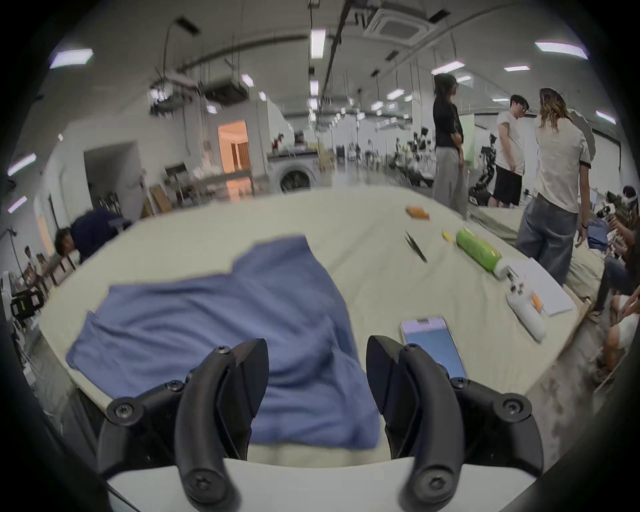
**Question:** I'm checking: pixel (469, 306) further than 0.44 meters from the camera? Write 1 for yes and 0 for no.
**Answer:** 0

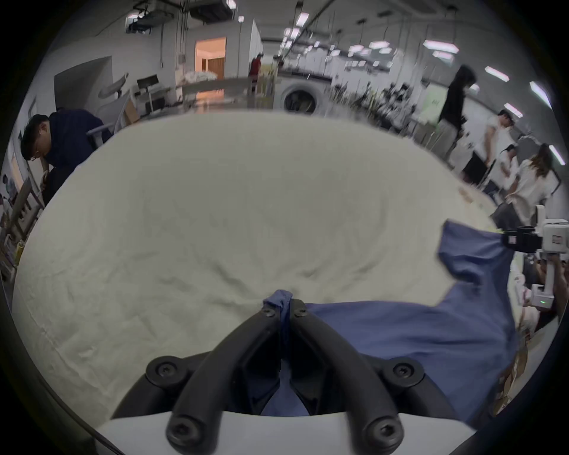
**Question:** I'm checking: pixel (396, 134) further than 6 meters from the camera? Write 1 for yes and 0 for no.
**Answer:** 0

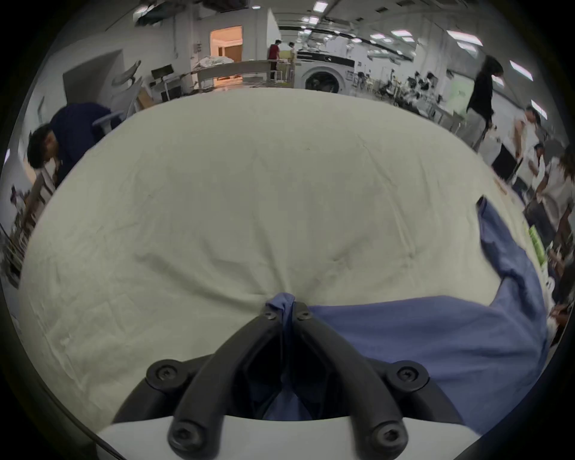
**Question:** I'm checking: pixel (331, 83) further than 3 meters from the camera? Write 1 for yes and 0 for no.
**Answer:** 0

